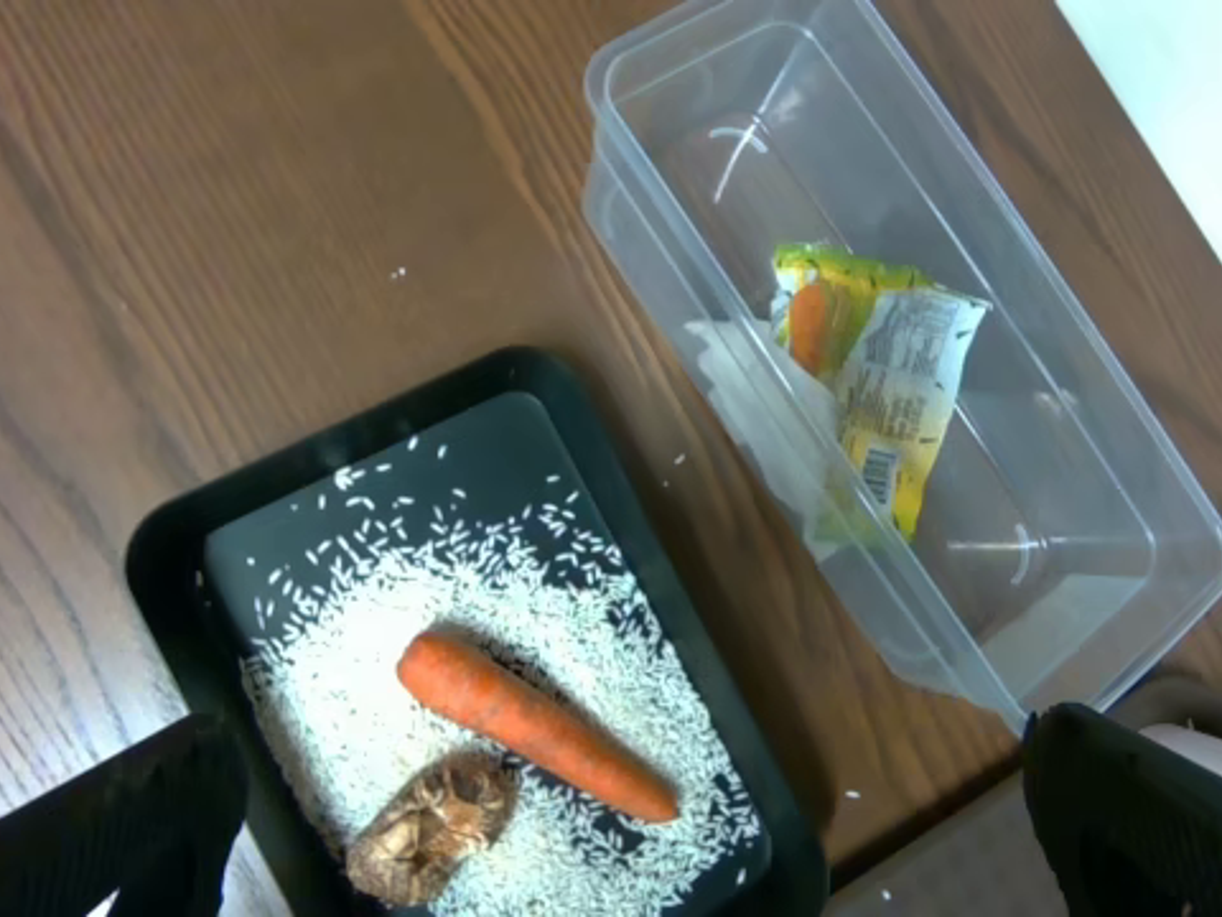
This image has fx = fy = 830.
Edge to edge, the carrot seen at x=454, y=676 spans 0.025m.
The longest measurement of the carrot seen at x=454, y=676 is around 0.131m.
Relative to the camera, the carrot seen at x=454, y=676 sits at a depth of 0.332m.
